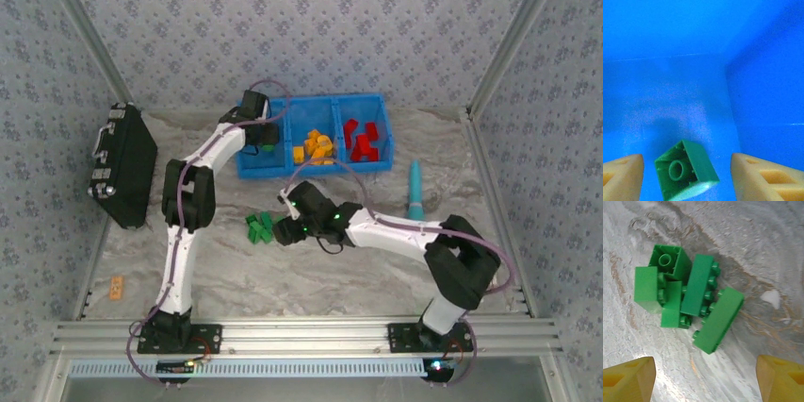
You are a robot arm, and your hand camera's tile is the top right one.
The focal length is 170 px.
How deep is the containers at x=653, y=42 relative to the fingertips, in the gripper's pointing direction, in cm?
I'd say 7 centimetres.

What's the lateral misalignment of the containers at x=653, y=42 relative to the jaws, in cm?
3 centimetres left to line up with the containers at x=653, y=42.

